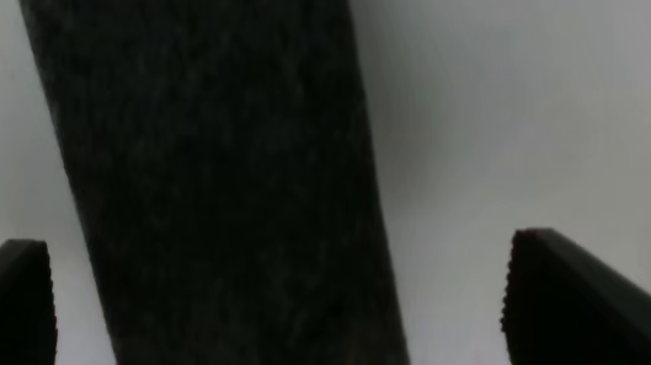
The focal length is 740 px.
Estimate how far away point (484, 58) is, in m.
0.135
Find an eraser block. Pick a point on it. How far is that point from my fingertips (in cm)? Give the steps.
Where the fingertips would meet: at (288, 256), depth ≈ 12.4 cm
Eraser block: at (199, 118), depth ≈ 11.1 cm
Ahead = object depth − fingertip depth = 11.1 − 12.4 = -1.3 cm
Right of the fingertips ≈ -1.4 cm
Down from the fingertips ≈ -2.4 cm
Straight-line distance = √(ahead² + right² + down²) = √((-1.3)² + (-1.4)² + (-2.4)²) = 3.1 cm
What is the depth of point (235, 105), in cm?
11.2
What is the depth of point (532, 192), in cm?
14.4
